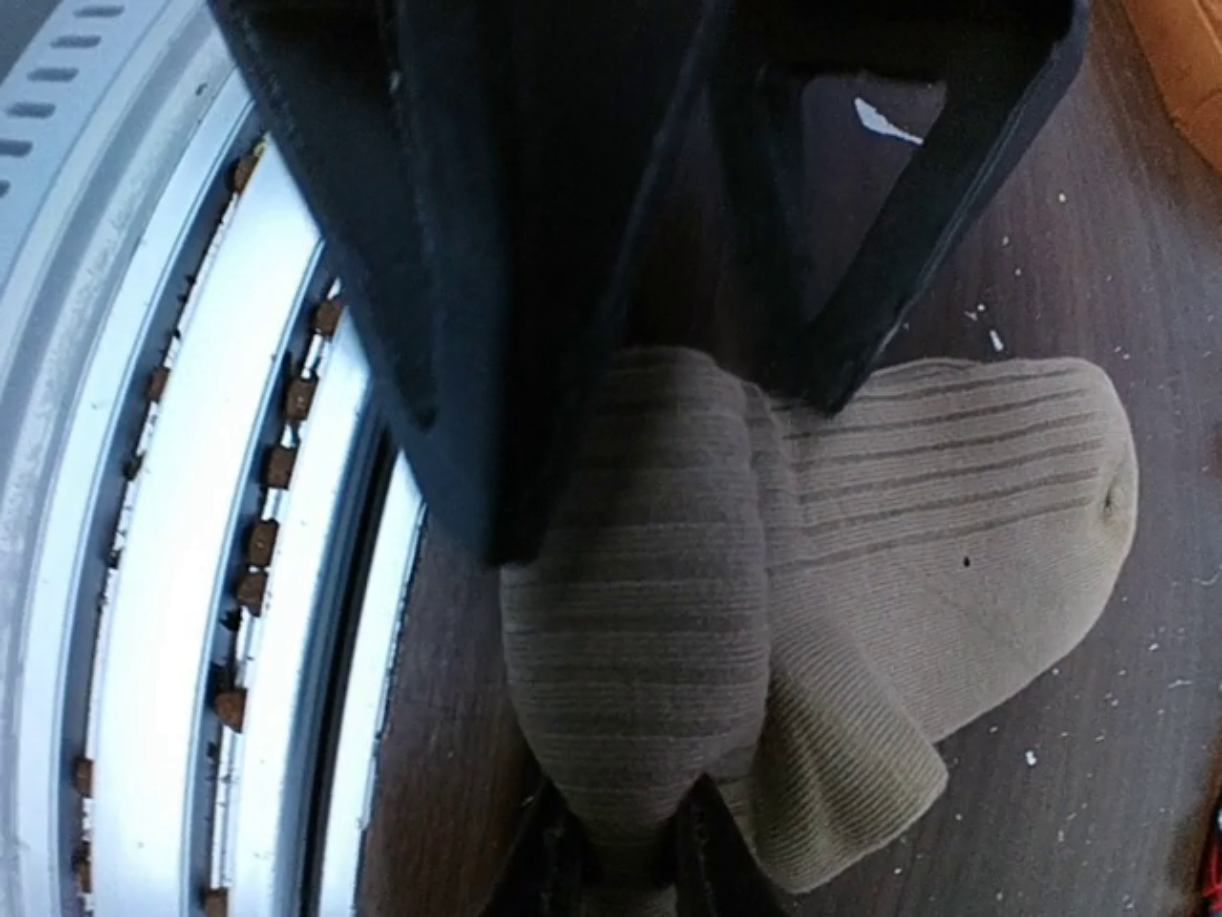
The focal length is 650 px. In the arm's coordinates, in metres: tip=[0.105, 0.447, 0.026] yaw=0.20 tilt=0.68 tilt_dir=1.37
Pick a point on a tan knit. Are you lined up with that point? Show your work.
Tan knit: at (875, 568)
Going straight down, the gripper lands at: (629, 802)
Error right in the image ≈ 0.055 m
Error up in the image ≈ 0.037 m
Image right, in the arm's axes = (cos(yaw), sin(yaw)) = (cos(0.20), sin(0.20)) = (0.980, 0.199)
Image up, in the arm's axes = (-sin(yaw), cos(yaw)) = (-0.199, 0.980)
Move = error right * image right + error up * image up = 0.055 * (0.980, 0.199) + 0.037 * (-0.199, 0.980) = (0.047, 0.047) m
Target = tip + move = (0.105, 0.447) + (0.047, 0.047) = (0.152, 0.494) m
Length of the move = sqrt(0.047^2 + 0.047^2) = 0.066 m
Lined up (within 0.02 m)? 0.066 >= 0.02, so no
